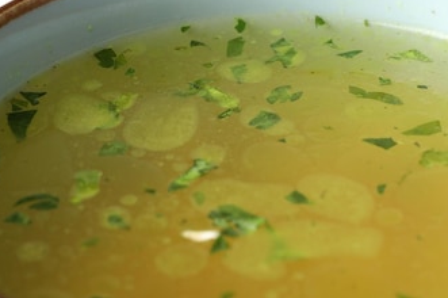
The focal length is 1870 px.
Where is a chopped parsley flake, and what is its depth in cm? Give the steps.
Location: (233, 224)
Endpoints: (213, 243), (260, 216)
Span in pixels = sqrt((260 - 213)**2 + (243 - 216)**2) = 54 px
Actual span ~ 1.2 cm
Depth = focal length * actual span / span in pixels = 1870 * 1.2 / 54 = 41.6 cm
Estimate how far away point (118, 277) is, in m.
0.40
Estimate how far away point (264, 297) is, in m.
0.39
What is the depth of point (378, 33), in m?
0.51
